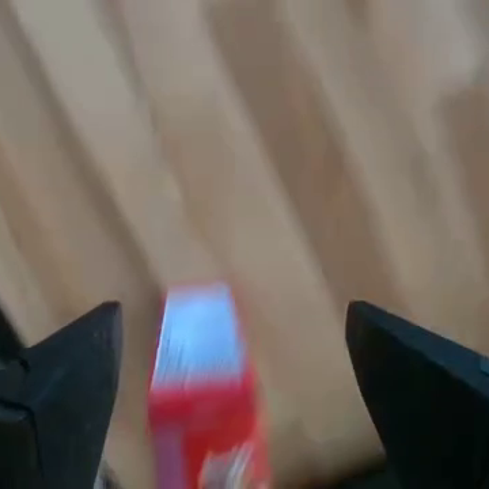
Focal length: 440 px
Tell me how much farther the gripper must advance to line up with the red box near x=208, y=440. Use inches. Approximately 1 in.
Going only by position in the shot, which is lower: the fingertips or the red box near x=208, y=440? The red box near x=208, y=440.
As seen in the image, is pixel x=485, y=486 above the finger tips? No.
